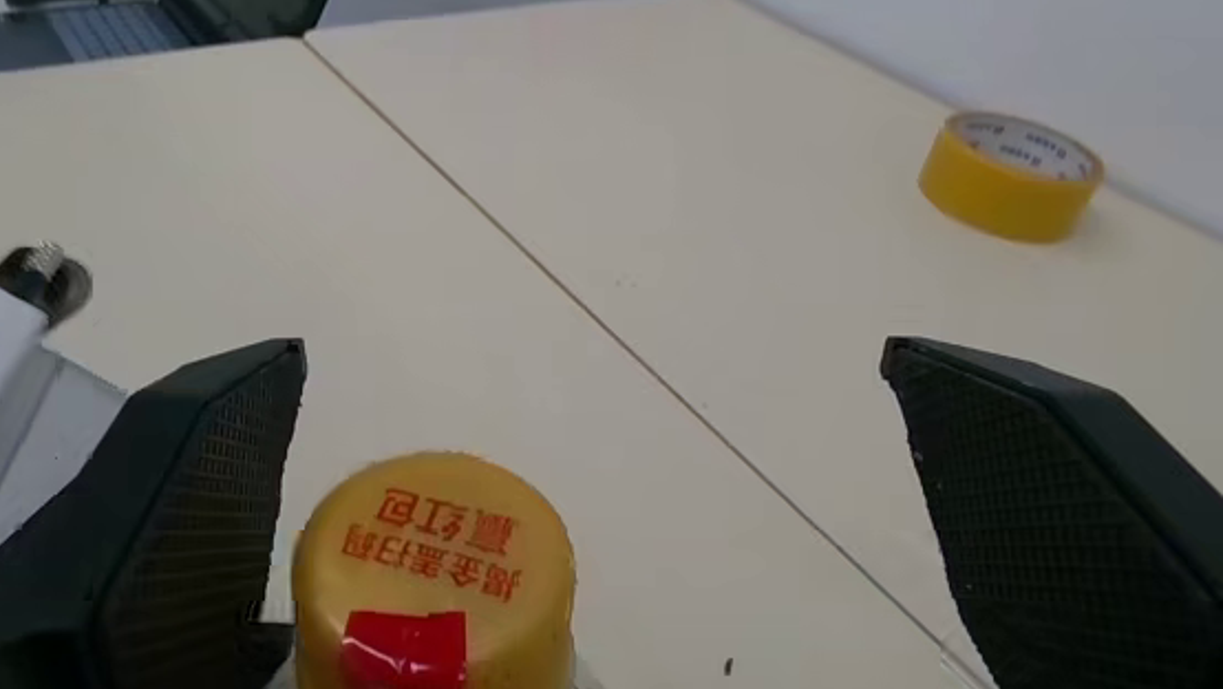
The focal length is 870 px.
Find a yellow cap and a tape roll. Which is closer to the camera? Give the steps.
Yellow cap: at (435, 564), depth ≈ 8.3 cm
Tape roll: at (1009, 177), depth ≈ 46.8 cm
Depths: 8.3 < 46.8
Closer to the camera: yellow cap
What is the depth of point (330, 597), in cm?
8.1
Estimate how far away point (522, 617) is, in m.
0.079
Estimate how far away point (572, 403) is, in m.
0.339
